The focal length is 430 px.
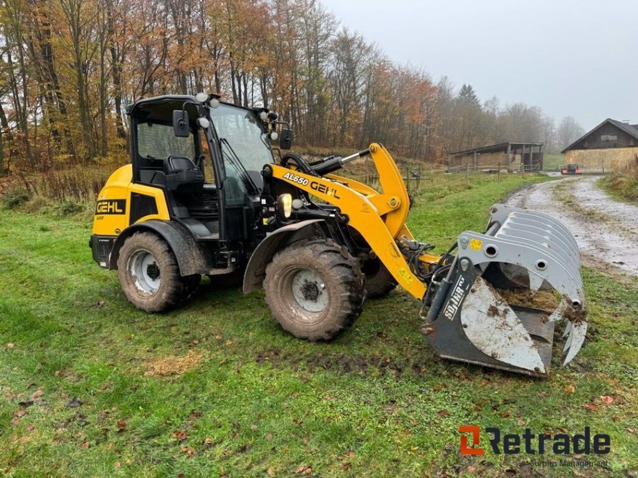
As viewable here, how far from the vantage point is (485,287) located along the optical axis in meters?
3.29

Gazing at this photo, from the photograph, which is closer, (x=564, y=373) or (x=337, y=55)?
(x=564, y=373)

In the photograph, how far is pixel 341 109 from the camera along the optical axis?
38.8 meters

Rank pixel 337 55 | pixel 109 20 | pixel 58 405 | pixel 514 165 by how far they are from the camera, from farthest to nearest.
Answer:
pixel 514 165 > pixel 337 55 > pixel 109 20 > pixel 58 405

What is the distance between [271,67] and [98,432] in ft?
96.0

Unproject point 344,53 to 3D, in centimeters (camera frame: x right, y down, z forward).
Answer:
(225, -1619, 3700)

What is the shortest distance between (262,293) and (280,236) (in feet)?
5.58

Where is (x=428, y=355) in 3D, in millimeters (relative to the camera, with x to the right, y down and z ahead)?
(1001, 1058, 3869)

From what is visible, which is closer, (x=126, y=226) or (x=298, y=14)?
(x=126, y=226)

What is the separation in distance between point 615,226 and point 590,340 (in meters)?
8.58

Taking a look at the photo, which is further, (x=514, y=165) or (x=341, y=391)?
(x=514, y=165)

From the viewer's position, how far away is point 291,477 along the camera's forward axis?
2.53m

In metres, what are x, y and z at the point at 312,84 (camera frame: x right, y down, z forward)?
(-0.52, -12.18, 33.56)

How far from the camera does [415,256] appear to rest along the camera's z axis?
168 inches

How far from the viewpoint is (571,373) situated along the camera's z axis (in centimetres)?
343

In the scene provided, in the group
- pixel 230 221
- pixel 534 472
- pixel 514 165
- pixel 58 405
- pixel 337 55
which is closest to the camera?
pixel 534 472

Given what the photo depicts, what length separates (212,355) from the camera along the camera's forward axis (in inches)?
161

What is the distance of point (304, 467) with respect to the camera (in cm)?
259

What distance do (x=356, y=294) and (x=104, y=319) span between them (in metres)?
3.16

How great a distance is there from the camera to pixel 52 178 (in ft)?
51.6

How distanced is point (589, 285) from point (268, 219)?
4.47 m

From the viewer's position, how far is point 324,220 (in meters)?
4.33

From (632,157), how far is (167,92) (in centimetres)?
2749
